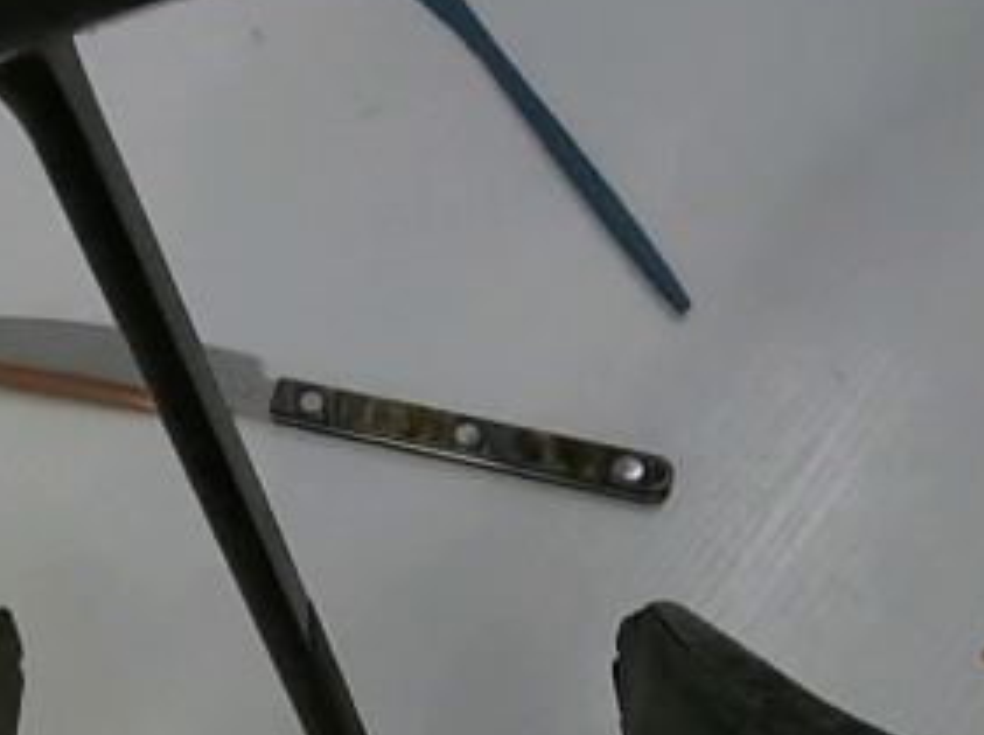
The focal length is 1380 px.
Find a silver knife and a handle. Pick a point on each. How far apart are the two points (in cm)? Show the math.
Silver knife: pixel (78, 348), depth ≈ 41.3 cm
Handle: pixel (302, 404), depth ≈ 39.2 cm
Offset across the image ≈ 7.1 cm
Depth offset = 41.3 - 39.2 = 2.1 cm
Distance = √(offset across the image² + depth offset²) = √(7.1² + 2.1²) = 7.4 cm
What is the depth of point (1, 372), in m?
0.41
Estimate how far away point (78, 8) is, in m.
0.07
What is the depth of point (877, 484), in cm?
36.8
